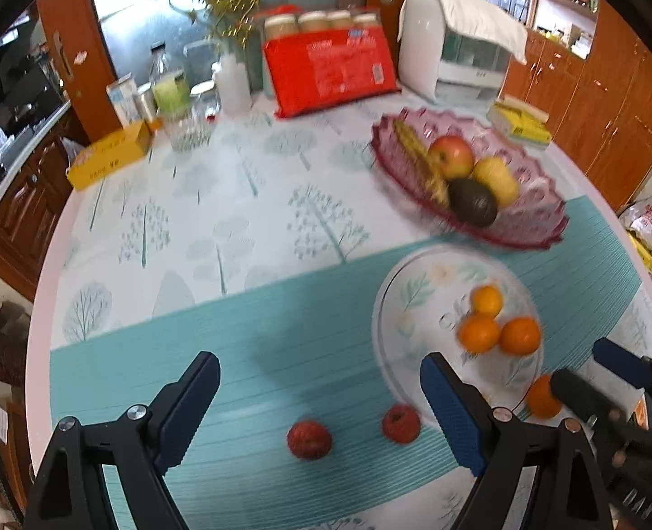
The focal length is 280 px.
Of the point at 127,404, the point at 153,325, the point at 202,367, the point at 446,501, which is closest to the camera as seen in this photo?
the point at 202,367

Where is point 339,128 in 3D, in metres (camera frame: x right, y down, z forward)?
(0.025, -0.234, 0.438)

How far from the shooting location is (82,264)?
289 millimetres

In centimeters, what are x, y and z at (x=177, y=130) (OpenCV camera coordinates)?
(-24.8, -23.2, 38.3)

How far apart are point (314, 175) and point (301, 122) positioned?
163mm

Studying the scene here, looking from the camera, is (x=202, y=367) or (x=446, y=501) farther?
(x=446, y=501)

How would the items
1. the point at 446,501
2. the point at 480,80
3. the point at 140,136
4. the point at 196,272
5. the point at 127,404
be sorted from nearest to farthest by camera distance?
the point at 446,501, the point at 127,404, the point at 196,272, the point at 140,136, the point at 480,80

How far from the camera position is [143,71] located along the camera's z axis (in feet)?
1.334

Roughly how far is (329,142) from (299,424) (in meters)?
0.388

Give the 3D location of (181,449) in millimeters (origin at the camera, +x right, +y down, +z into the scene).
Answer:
(-45, 57, 64)

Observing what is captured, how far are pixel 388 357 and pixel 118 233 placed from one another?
1.263 feet

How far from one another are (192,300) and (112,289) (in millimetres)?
124

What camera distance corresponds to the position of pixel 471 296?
10.53 inches

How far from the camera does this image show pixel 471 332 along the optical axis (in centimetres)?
21.8

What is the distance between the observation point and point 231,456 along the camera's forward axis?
18.3 cm

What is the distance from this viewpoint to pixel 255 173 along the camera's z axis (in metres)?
0.370

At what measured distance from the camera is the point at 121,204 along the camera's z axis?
351 millimetres

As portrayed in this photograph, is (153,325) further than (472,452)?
Yes

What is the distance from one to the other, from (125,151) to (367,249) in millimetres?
472

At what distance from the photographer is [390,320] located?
0.834 feet

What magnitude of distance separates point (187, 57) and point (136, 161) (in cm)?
24.1

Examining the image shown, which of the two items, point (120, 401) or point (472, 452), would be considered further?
point (120, 401)

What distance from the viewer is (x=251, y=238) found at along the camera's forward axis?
306 millimetres
